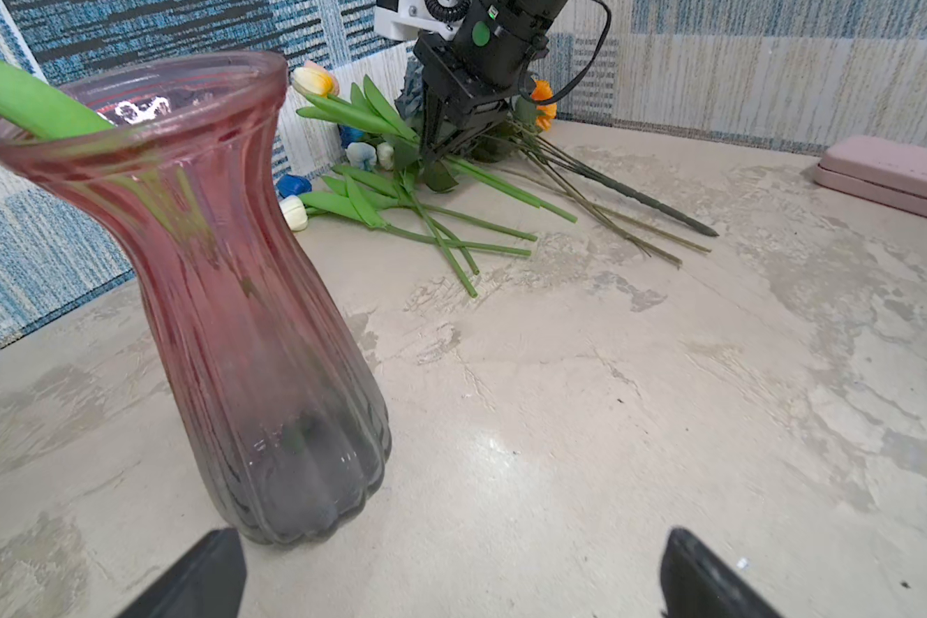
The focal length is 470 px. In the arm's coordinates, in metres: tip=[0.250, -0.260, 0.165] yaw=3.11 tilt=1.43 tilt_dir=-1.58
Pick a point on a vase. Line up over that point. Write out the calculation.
Vase: at (280, 403)
Going straight down, the gripper lands: below the picture
Gap right in the picture ≈ -0.082 m
Gap up in the picture ≈ 0.099 m
Picture right, in the arm's axes = (cos(yaw), sin(yaw)) = (cos(3.11), sin(3.11)) = (-1.000, 0.032)
Picture up, in the arm's axes = (-sin(yaw), cos(yaw)) = (-0.032, -1.000)
Move = gap right × picture right + gap up × picture up = -0.082 × (-1.000, 0.032) + 0.099 × (-0.032, -1.000) = (0.079, -0.102) m
New position = tip + move = (0.250, -0.260) + (0.079, -0.102) = (0.329, -0.362) m
Length of the move = √(0.079² + (-0.102)²) = 0.129 m
Lined up before the move (within 0.02 m)? 0.129 ≥ 0.02, so no
